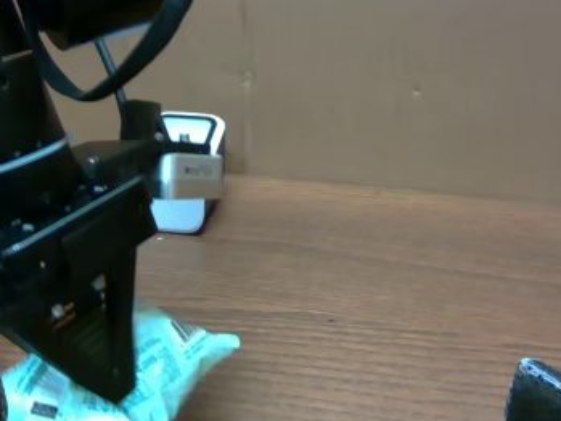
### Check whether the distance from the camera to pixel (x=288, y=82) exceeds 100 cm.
no

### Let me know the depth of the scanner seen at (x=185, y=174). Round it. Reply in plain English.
Approximately 25 cm.

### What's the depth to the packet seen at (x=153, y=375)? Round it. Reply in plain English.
Somewhere near 25 cm.

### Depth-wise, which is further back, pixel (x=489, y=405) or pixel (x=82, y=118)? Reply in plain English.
Looks like pixel (x=82, y=118).

